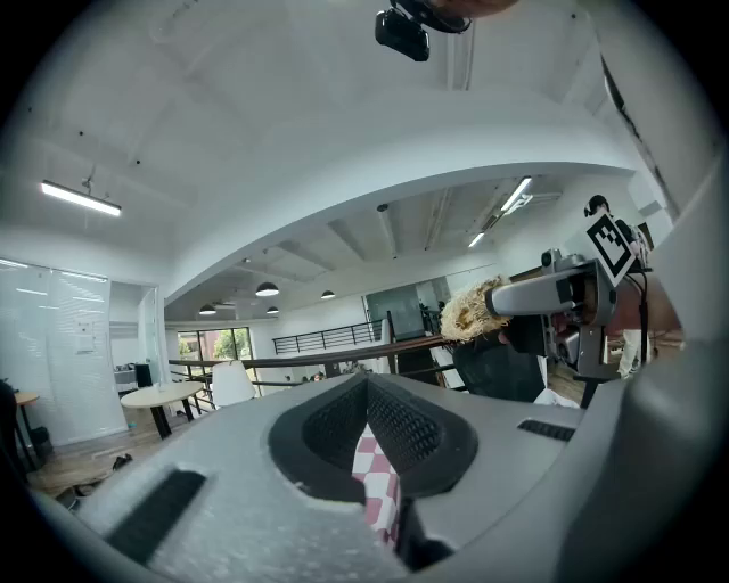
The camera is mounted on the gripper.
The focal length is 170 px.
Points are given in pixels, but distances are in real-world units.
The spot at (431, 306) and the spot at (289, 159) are 7.21 m apart.
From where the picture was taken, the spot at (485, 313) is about 0.13 m away.
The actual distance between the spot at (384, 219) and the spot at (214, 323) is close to 6.97 m.
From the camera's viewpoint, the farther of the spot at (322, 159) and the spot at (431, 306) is the spot at (431, 306).
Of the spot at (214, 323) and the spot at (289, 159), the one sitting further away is the spot at (214, 323).
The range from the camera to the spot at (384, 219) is 4.30 m.
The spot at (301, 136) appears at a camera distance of 1.55 m.
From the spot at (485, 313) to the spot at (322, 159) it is 1.91 m.
